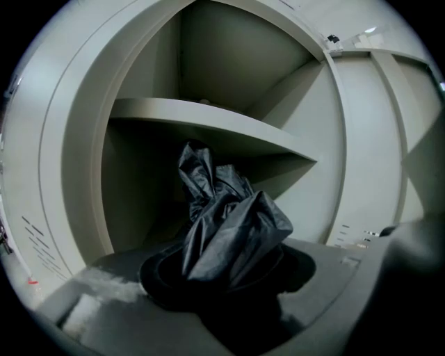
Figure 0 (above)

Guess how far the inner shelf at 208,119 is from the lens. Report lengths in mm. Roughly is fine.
About 93 millimetres.
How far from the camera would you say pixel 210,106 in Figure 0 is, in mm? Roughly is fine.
About 90 millimetres.
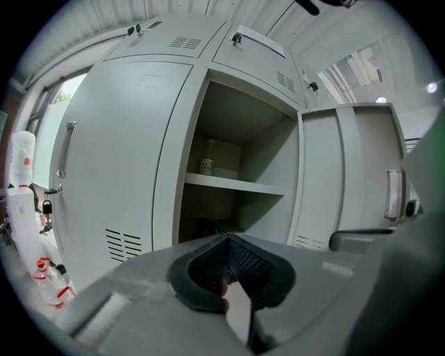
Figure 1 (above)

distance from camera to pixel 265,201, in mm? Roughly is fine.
About 345 millimetres.
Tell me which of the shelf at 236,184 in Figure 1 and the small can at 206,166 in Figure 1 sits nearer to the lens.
The shelf.
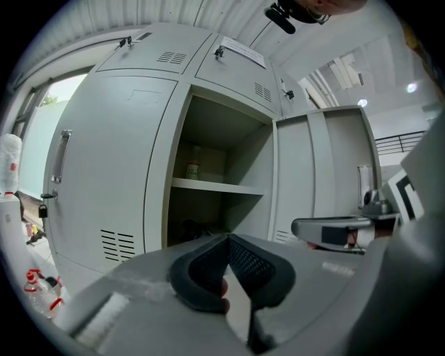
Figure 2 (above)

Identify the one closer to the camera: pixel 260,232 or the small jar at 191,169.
Pixel 260,232.
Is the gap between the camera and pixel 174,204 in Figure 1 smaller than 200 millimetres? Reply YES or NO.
YES.
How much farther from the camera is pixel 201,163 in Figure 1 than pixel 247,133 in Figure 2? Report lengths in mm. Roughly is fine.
78 millimetres.
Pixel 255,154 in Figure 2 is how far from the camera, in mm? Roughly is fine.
About 379 millimetres.
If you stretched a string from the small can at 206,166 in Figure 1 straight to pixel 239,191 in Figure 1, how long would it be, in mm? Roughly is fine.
About 208 millimetres.
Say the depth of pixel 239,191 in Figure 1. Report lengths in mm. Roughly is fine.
About 537 millimetres.
